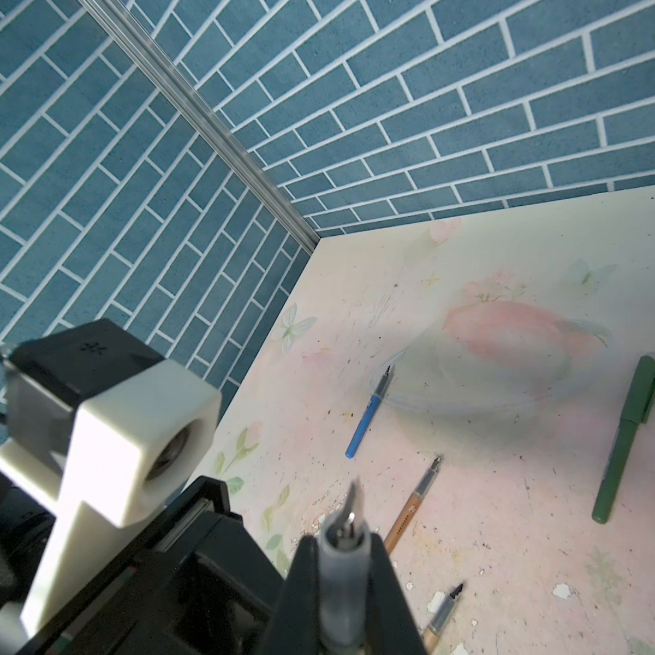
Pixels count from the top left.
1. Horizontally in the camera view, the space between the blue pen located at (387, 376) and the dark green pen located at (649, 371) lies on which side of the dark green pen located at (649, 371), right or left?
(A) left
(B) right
(A) left
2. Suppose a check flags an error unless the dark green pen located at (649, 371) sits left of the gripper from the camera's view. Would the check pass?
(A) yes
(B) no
(B) no
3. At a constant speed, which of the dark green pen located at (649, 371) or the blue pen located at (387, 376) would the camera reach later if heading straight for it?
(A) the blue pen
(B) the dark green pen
(A) the blue pen
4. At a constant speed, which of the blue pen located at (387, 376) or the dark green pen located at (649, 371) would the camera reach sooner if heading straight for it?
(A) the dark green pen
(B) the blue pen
(A) the dark green pen
